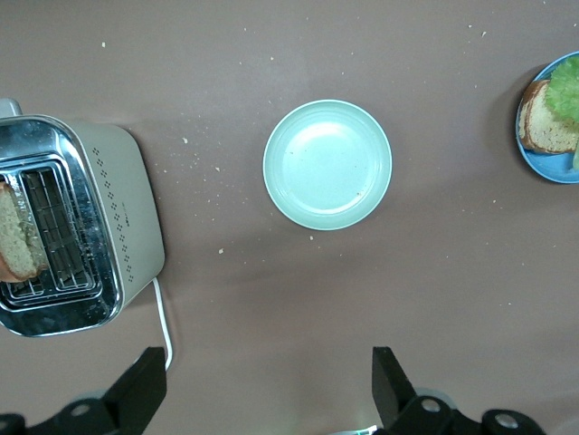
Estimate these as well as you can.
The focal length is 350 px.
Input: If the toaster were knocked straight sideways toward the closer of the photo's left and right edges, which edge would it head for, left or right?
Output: left
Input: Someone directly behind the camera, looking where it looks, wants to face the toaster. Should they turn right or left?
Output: left
